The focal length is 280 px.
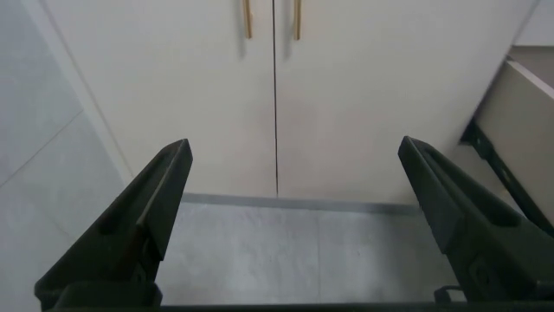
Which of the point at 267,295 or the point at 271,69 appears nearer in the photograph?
the point at 271,69

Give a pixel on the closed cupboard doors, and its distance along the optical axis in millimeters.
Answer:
(347,103), 599 millimeters

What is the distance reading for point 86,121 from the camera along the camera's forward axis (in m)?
0.662

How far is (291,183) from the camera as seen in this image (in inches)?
31.38

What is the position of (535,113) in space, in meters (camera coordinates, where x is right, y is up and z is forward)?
(0.431, 0.074, 0.465)

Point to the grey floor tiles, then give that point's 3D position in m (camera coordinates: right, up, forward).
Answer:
[286,259], at (0.024, -0.300, 0.833)

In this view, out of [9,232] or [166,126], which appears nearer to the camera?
[9,232]

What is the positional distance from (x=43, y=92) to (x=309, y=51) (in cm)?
52.6

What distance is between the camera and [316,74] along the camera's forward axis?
0.558 m

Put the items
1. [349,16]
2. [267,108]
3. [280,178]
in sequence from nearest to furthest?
[349,16] < [267,108] < [280,178]

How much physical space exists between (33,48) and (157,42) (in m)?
0.230

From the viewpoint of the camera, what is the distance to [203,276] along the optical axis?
798 mm

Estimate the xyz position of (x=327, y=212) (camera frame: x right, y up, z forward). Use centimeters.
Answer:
(16.8, -18.3, 95.2)

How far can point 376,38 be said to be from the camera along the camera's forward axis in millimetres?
499

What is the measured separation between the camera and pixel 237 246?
86.7 centimetres

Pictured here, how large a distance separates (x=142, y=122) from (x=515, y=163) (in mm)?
781

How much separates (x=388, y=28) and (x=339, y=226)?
616 millimetres

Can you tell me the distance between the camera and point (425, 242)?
861mm

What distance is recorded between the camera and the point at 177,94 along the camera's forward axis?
0.608m
